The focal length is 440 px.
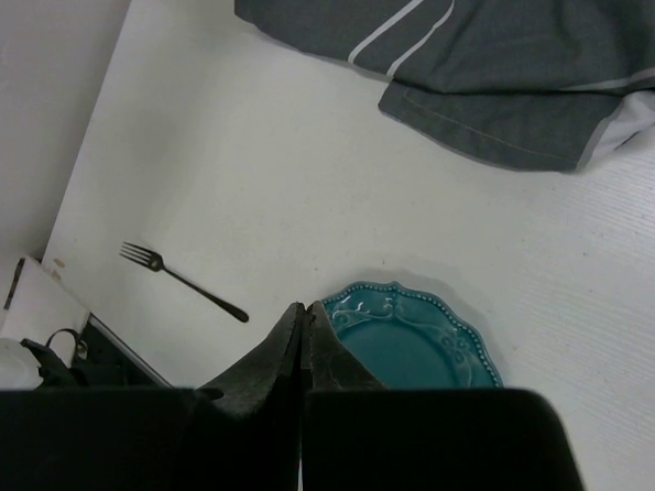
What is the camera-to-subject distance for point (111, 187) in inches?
24.00

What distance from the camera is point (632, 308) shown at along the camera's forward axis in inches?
12.25

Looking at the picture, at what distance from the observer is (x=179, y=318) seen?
20.62 inches

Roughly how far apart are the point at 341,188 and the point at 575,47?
223 mm

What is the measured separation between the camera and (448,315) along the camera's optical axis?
352 millimetres

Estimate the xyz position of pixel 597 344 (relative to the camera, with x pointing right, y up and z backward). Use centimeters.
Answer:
(20.0, -7.3, -32.1)

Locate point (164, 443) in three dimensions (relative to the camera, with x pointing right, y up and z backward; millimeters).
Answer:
(-12, -14, -31)

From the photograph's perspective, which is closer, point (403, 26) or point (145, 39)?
point (403, 26)

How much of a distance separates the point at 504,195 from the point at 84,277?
1.872 feet

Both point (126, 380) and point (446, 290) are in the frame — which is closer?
point (446, 290)

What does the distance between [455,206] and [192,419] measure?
14.49 inches

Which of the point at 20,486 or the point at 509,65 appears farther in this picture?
the point at 509,65

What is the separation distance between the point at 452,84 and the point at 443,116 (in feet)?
0.093

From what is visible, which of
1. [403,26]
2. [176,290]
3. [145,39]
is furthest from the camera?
[145,39]

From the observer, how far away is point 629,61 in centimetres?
31.1

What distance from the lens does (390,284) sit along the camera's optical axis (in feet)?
1.237

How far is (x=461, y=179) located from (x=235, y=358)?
0.991ft

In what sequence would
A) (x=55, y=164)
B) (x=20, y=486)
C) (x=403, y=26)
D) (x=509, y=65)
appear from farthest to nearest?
(x=55, y=164) > (x=403, y=26) > (x=509, y=65) > (x=20, y=486)

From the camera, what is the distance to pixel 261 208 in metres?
0.479

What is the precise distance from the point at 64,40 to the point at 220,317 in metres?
0.457

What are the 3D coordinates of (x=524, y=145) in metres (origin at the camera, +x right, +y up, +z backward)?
(0.156, 0.079, -0.347)

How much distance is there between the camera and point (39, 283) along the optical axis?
2.192ft

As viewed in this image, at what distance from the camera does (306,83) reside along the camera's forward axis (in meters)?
0.464
